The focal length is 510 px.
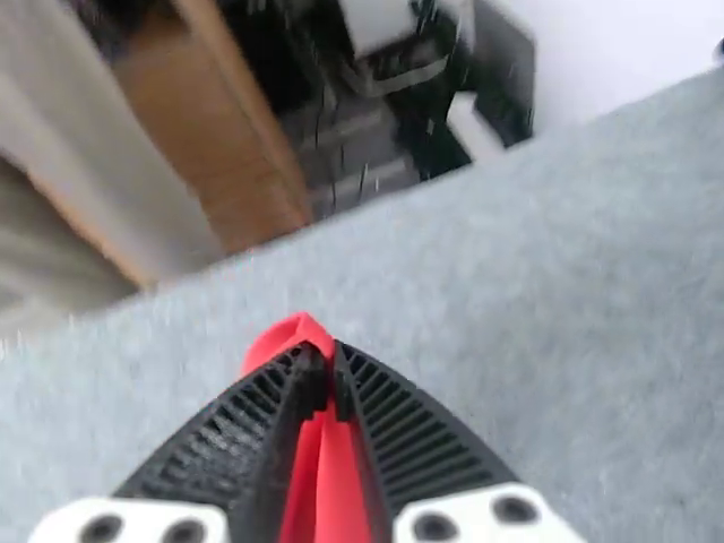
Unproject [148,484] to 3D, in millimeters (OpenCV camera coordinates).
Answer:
(-34, 36, 84)

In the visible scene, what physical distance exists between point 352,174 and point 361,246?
100.4 cm

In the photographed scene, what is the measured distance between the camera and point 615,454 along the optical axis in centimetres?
28.6

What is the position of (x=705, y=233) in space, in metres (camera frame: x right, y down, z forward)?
(0.210, -0.019, 0.310)

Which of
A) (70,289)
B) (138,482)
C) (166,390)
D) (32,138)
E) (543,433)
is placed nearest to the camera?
(138,482)

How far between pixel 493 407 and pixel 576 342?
0.065m

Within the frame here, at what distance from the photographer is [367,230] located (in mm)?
412

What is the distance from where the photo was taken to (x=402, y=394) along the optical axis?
110 mm

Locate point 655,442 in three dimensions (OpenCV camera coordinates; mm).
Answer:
(163, 96, 280)

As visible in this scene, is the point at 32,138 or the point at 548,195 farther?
the point at 32,138

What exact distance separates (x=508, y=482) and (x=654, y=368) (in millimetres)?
257

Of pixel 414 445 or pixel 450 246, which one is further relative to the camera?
pixel 450 246

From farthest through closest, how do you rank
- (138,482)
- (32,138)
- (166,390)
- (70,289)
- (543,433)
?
1. (70,289)
2. (32,138)
3. (166,390)
4. (543,433)
5. (138,482)

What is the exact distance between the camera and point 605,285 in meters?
0.323

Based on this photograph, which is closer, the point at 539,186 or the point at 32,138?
the point at 539,186

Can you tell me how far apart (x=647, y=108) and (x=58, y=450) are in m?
0.559

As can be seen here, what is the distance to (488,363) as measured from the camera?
33.4 centimetres

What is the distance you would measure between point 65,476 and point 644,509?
45.1 cm

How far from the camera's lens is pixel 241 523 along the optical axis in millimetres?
78

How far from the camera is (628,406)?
0.960 feet

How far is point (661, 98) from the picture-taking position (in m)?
0.353

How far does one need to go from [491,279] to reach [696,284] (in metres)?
0.118

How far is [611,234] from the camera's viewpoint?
33.3cm
